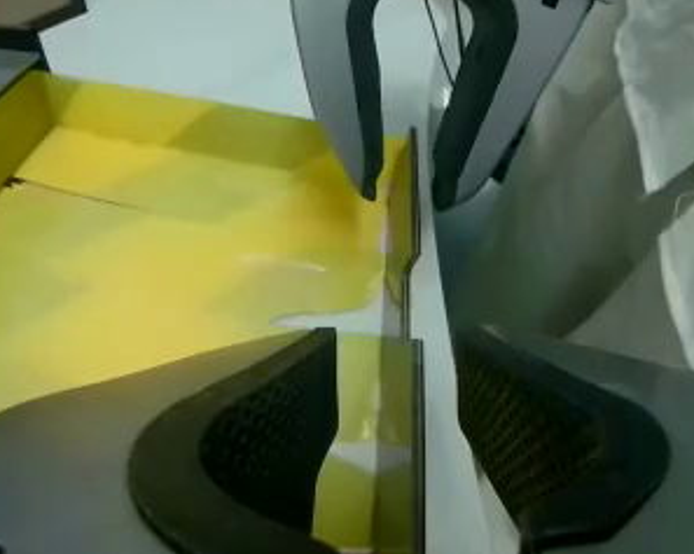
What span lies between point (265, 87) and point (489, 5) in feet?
0.691

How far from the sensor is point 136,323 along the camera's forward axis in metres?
0.165

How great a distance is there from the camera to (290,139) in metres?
0.194

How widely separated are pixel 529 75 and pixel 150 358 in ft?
0.641

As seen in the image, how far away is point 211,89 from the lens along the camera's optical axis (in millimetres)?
246

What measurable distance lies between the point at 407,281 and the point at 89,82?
220 mm

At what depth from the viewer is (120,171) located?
0.197 metres

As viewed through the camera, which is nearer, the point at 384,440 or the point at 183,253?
the point at 384,440

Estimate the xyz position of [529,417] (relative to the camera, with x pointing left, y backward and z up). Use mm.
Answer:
(-35, -68, -30)

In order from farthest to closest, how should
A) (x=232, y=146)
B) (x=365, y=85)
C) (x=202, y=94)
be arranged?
1. (x=202, y=94)
2. (x=232, y=146)
3. (x=365, y=85)

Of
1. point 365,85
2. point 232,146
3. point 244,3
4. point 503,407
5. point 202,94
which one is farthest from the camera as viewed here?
point 244,3

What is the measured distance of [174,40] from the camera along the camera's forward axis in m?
0.272

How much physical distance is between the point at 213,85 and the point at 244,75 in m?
0.028

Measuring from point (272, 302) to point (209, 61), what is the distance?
0.744ft

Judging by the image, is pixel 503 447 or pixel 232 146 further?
pixel 232 146

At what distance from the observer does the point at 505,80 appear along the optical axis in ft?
0.332

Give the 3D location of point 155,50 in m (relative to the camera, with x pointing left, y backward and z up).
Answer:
(0.185, -0.262, 0.192)

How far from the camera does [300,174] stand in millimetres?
216

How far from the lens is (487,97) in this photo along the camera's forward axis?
107 mm

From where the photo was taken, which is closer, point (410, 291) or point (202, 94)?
point (410, 291)

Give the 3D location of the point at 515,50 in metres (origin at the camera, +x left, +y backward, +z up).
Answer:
(-0.057, -0.094, 0.074)

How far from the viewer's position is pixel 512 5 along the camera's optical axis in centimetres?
8.4

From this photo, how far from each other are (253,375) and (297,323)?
10.0 cm
